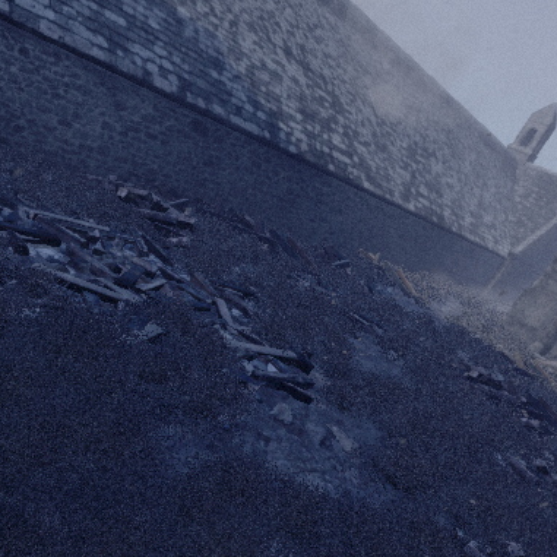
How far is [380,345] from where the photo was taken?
10.9 m

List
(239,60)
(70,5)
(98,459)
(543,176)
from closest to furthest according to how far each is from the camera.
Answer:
(98,459) → (70,5) → (239,60) → (543,176)

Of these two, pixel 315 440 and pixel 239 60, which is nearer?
pixel 315 440

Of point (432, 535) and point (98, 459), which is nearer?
point (98, 459)

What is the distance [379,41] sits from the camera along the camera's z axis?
2408cm

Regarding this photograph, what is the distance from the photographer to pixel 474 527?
5772 mm

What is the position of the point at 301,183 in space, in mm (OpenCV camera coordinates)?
(784, -3155, 16958)

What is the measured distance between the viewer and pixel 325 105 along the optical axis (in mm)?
18259

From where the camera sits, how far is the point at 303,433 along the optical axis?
6122mm

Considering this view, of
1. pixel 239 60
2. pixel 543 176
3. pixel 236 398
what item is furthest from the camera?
pixel 543 176

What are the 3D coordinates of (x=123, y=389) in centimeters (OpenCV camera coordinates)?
(-170, 123, 495)

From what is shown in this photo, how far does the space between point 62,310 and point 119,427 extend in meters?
2.20

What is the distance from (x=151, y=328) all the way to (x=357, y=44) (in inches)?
778

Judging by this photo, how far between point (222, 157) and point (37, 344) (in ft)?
34.5

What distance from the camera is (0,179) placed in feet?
30.5

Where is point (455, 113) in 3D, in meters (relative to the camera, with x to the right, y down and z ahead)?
(10.35, -9.42, 29.66)

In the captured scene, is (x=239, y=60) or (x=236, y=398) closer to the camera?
(x=236, y=398)

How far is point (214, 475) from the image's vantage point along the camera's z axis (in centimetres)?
439

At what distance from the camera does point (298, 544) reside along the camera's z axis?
4096 millimetres

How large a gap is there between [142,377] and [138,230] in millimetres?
5955

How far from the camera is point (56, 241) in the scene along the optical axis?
791 cm

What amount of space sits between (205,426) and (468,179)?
2641 centimetres

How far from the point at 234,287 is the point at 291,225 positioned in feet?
26.9
